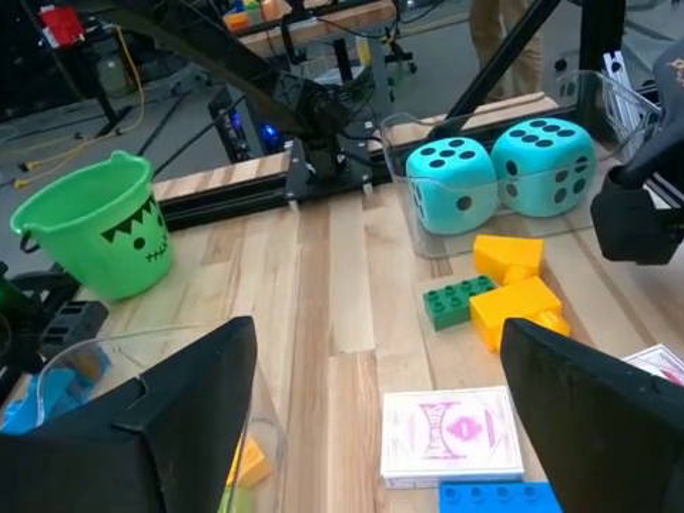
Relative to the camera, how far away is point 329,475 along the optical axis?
33.6cm

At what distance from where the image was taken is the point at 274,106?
0.560 m

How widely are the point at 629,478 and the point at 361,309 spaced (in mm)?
401

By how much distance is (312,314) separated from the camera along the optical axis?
47.7cm

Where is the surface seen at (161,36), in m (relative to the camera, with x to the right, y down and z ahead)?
(-0.174, -0.212, 0.444)

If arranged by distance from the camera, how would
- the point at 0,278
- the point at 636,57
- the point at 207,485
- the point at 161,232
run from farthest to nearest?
the point at 636,57 → the point at 161,232 → the point at 0,278 → the point at 207,485

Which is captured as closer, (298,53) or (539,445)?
(539,445)

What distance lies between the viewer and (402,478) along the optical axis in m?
0.306

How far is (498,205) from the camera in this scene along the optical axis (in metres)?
0.450

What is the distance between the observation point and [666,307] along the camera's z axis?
37.9 centimetres

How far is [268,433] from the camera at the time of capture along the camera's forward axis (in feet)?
1.237

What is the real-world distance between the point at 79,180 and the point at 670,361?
0.661 m

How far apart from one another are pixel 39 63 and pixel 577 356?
559.0 centimetres

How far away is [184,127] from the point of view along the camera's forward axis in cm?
365.8

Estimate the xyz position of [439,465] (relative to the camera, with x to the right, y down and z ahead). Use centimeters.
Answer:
(6.5, 13.9, 30.4)

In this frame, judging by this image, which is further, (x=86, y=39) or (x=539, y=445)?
(x=86, y=39)

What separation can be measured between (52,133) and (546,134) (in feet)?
16.667

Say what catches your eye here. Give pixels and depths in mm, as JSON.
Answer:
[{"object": "white-and-red picture card", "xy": [452, 433], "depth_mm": 319}]
